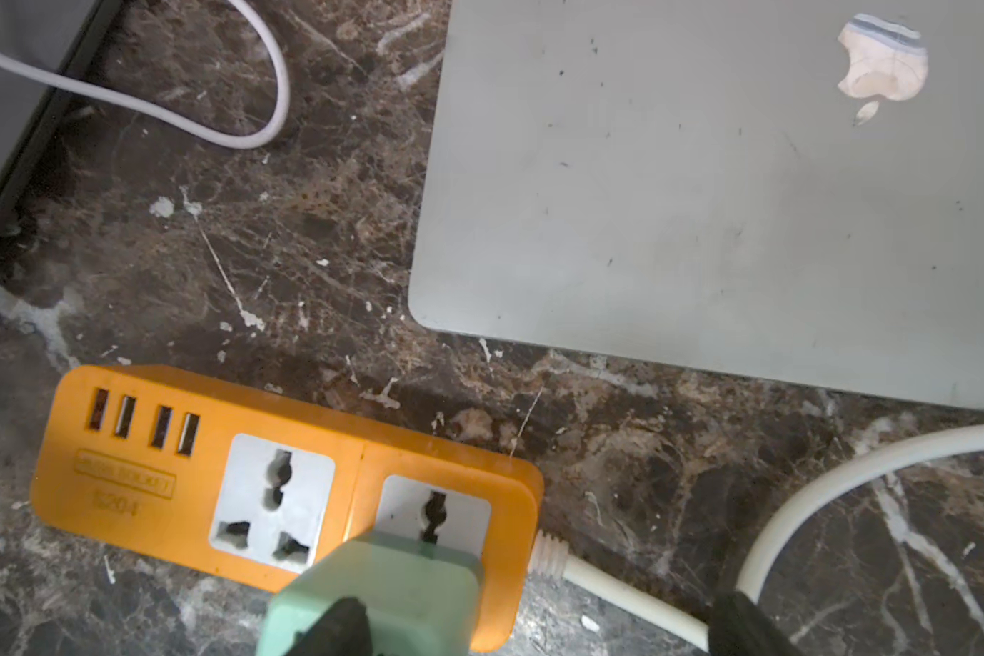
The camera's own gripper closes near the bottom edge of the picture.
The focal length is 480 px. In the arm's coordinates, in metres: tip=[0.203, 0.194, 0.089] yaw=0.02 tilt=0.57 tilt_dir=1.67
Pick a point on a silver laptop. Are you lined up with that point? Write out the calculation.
Silver laptop: at (821, 183)
Spot straight below the gripper: (552, 531)
Error right in the picture ≈ 0.091 m
Error up in the picture ≈ 0.110 m
Picture right, in the arm's axes = (cos(yaw), sin(yaw)) = (cos(0.02), sin(0.02)) = (1.000, 0.020)
Picture up, in the arm's axes = (-sin(yaw), cos(yaw)) = (-0.020, 1.000)
Move = error right × picture right + error up × picture up = 0.091 × (1.000, 0.020) + 0.110 × (-0.020, 1.000) = (0.089, 0.112) m
Target = tip + move = (0.203, 0.194) + (0.089, 0.112) = (0.292, 0.306) m
Distance to move = √(0.089² + 0.112²) = 0.143 m
Lined up (within 0.02 m)? 0.143 ≥ 0.02, so no
